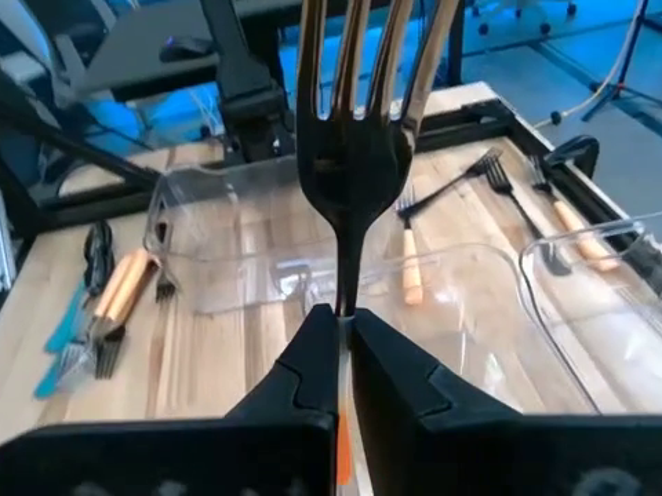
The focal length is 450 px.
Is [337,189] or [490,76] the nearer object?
[337,189]

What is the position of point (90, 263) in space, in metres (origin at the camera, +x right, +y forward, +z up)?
(-0.315, 0.569, -0.021)

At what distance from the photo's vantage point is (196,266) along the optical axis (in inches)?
20.70

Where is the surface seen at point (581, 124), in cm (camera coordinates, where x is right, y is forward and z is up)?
(120.8, 220.0, 59.7)

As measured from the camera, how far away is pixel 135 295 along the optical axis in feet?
1.727

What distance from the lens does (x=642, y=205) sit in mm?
1756

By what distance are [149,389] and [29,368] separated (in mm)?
155

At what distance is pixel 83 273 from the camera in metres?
0.566

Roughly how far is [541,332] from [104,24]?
6.698 feet

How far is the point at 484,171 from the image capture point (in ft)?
2.019

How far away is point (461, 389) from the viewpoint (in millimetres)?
67

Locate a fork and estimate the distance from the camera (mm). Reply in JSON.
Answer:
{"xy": [342, 152], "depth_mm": 96}

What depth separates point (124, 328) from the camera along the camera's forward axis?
49.1 cm

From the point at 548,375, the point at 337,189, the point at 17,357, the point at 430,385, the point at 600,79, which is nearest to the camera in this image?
the point at 430,385

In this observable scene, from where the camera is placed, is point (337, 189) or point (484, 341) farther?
point (484, 341)

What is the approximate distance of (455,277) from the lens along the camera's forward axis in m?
0.486

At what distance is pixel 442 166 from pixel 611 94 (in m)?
2.258

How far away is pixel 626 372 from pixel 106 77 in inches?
40.74
